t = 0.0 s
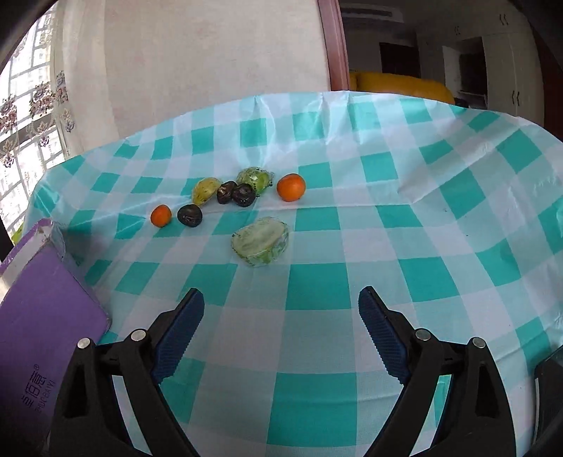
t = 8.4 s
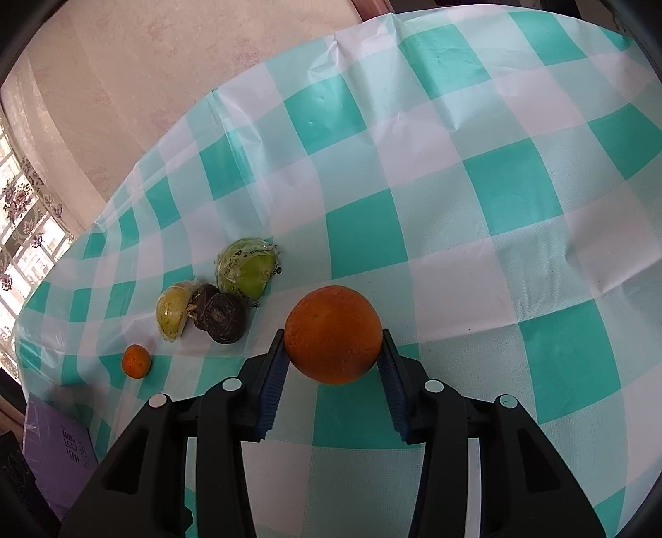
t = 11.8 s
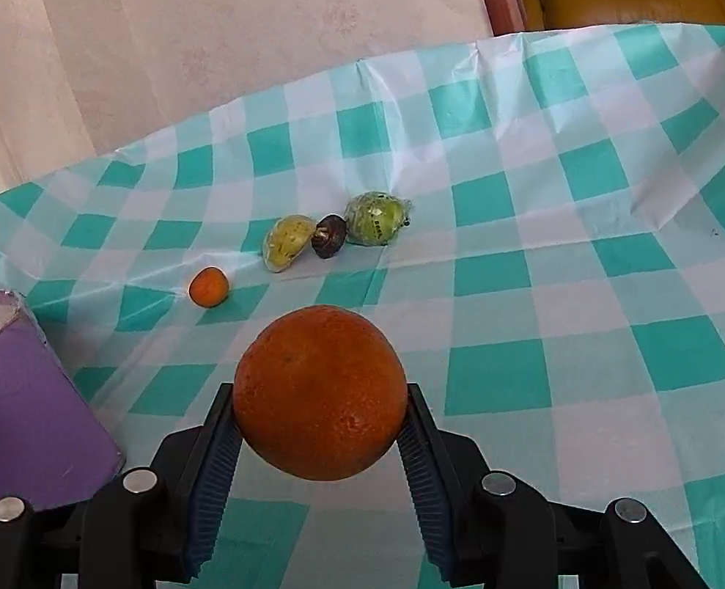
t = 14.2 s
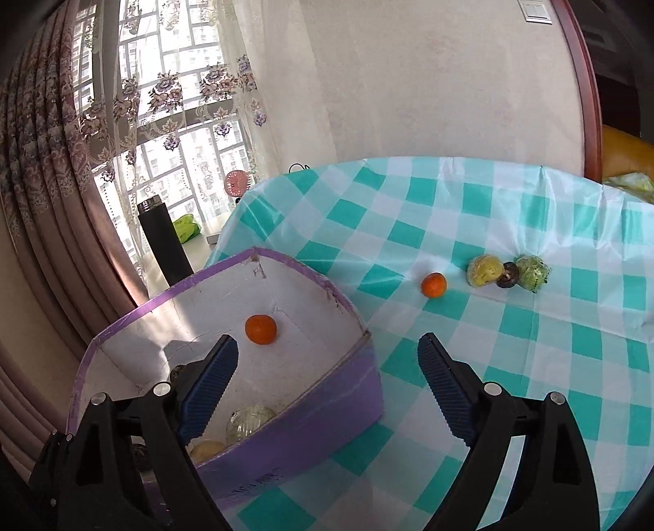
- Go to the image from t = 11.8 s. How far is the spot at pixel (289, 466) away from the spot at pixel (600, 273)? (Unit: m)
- About 0.277 m
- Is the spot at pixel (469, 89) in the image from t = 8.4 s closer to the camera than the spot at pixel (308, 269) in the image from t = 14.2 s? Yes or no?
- Yes
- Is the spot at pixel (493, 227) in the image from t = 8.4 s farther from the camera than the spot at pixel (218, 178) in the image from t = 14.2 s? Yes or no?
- No
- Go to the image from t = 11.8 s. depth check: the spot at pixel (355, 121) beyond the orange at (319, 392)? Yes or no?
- Yes
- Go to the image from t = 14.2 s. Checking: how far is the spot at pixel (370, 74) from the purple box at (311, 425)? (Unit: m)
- About 1.067 m
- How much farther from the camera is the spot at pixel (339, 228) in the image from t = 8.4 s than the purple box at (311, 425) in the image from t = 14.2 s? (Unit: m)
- 0.049 m
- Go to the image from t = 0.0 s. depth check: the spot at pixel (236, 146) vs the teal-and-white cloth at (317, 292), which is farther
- The spot at pixel (236, 146)
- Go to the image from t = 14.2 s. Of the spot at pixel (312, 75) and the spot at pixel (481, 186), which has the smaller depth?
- The spot at pixel (481, 186)
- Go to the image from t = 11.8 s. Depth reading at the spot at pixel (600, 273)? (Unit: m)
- About 0.295 m
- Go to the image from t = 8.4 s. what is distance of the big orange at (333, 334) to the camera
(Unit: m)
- About 0.097 m
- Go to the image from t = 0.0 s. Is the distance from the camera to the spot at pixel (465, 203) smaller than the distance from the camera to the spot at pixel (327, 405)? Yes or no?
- No
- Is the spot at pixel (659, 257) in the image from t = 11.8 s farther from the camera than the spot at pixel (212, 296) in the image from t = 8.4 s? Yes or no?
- Yes
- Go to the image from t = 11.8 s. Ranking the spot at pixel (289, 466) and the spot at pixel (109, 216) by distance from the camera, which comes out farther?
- The spot at pixel (109, 216)
